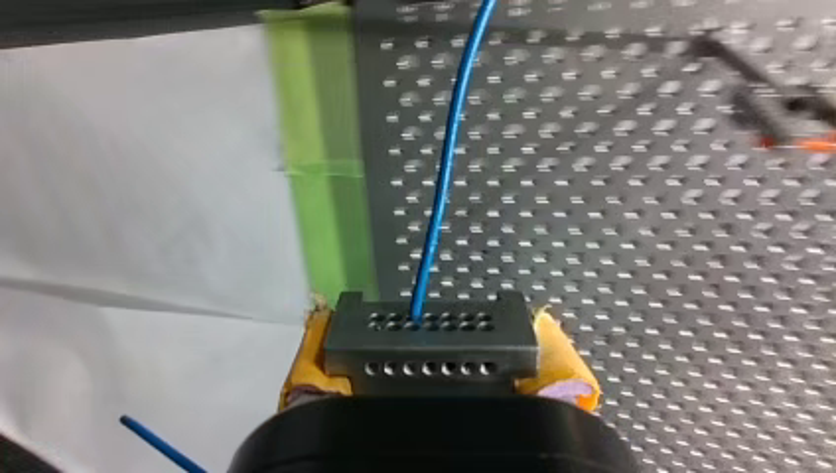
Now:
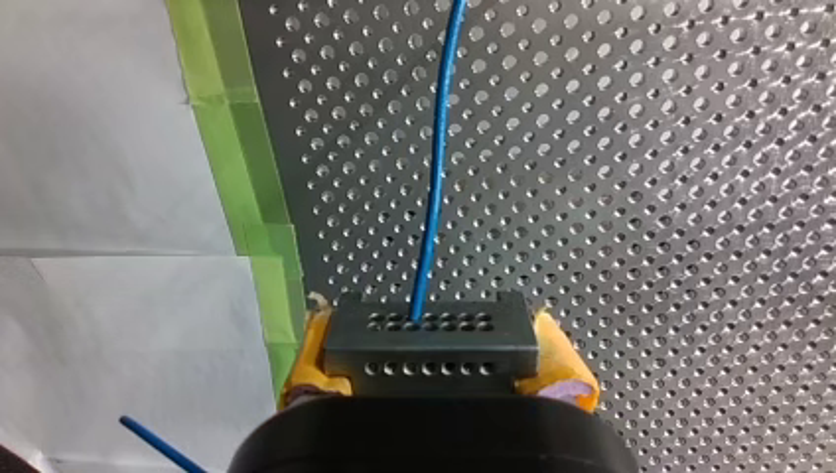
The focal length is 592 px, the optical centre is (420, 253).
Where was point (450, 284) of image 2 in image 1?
hidden
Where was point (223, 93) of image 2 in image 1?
[323, 164]
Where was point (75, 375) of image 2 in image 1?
[135, 414]
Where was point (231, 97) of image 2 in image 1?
[331, 169]
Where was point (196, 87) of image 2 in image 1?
[294, 155]
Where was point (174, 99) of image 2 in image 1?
[268, 166]
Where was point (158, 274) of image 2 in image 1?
[231, 335]
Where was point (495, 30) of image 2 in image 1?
[649, 130]
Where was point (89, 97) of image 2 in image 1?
[175, 152]
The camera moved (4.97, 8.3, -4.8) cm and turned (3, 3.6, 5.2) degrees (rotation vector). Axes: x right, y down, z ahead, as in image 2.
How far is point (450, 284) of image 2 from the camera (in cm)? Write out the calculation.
Same point in image 1: hidden, so can't triangulate
Depth: about 46.3 cm
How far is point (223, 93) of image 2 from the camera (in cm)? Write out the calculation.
Same point in image 1: (323, 164)
Lens distortion: small
Corrected for the turn = (323, 164) rotated by (-3, -3.6, -5.2) degrees = (279, 205)
Parallax in y = 205 - 93 = 112 px
Pixels from centre = 205 - 253 = -48 px
Depth = (focal length * move down - pixels from centre * move ahead) / parallax = (592 * 8.3 - (-48) * (-4.8)) / 112 = (4913.6 - 230.4) / 112 = 4683.2 / 112 = 41.8 cm
